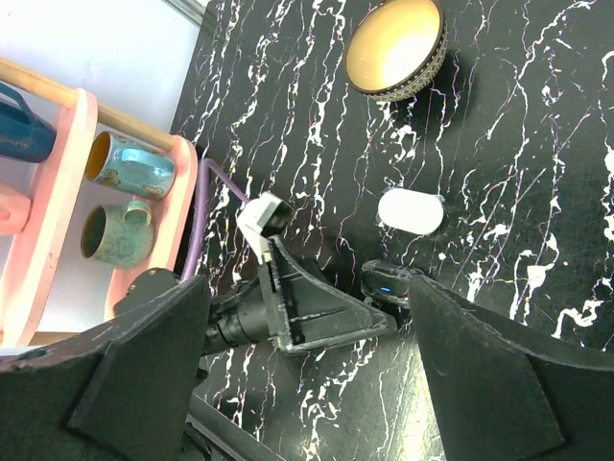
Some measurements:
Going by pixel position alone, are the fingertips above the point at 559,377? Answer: Yes.
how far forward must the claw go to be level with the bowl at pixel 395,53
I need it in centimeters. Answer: 33.9 cm.
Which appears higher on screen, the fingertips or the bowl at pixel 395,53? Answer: The bowl at pixel 395,53 is higher in the picture.
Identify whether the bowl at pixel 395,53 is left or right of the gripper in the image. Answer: Right, that's it.
